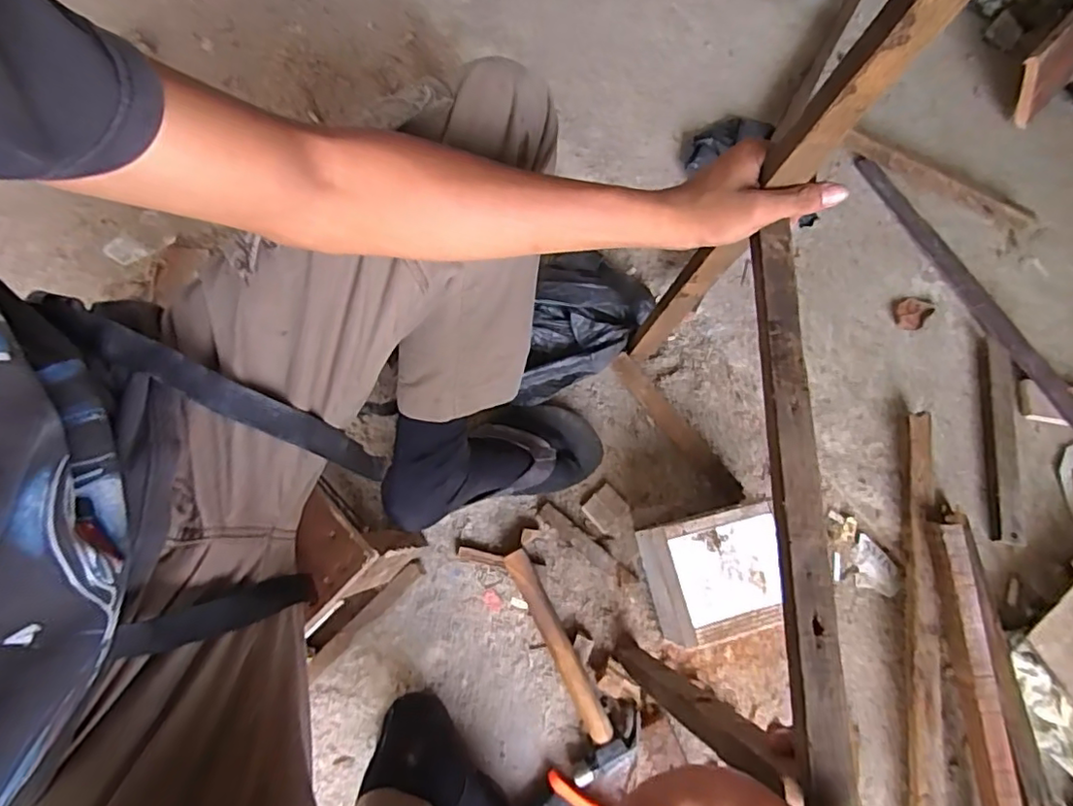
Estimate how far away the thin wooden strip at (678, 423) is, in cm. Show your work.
Edges: (620, 357), (736, 504)
Physical size ≈ 24.7 cm
Size in the image = √((736 − 620)² + (504 − 357)²) = 187 px
Focal length ≈ 580 px
Distance = focal length × physical size ÷ size in the image = 580 × 24.7 ÷ 187 = 76.6 cm
